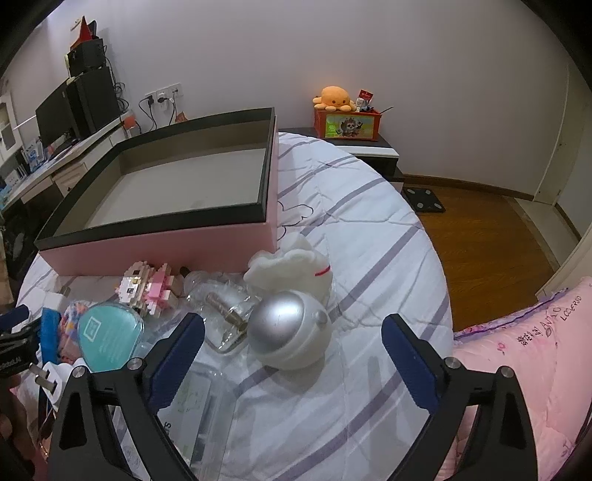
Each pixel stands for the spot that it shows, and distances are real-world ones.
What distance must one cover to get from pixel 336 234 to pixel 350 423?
0.462ft

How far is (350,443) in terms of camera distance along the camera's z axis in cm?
8.8

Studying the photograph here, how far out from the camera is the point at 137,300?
0.130 m

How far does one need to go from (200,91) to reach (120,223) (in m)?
1.264

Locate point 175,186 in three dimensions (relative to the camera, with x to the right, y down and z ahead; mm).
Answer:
(-145, -83, 251)

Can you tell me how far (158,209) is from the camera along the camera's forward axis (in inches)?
8.78

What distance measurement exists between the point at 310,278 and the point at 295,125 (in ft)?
4.275

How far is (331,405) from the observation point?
10.4 centimetres

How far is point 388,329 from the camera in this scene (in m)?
0.100

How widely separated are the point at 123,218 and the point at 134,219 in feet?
0.446

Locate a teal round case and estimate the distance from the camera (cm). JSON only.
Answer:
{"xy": [109, 335], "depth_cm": 10.5}

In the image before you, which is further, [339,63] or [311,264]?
[339,63]

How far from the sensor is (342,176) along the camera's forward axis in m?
0.244

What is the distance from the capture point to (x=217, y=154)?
0.298m

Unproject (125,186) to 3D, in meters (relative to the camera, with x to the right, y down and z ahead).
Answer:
(-0.254, -0.102, 0.271)

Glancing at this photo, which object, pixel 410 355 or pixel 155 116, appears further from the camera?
pixel 155 116

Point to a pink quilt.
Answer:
(525, 355)

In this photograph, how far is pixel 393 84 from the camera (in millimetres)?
961

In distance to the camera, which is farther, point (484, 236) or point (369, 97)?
point (484, 236)
